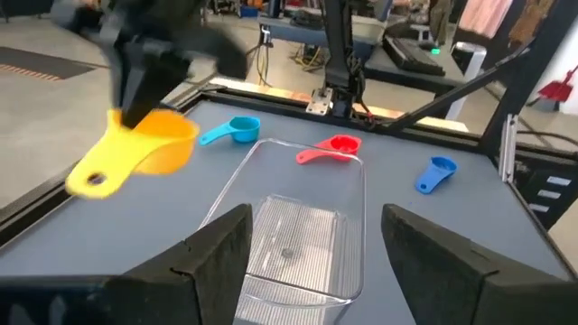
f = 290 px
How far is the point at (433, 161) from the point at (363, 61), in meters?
Estimated: 0.603 meters.
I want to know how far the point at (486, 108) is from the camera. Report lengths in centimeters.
Roughly 333.5 centimeters.
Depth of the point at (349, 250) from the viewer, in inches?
About 16.0 inches.
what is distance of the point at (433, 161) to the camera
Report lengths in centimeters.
The depth is 61.3 centimeters.
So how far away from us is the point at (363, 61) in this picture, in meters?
Around 1.083 meters.
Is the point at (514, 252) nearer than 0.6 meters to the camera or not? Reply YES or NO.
YES.
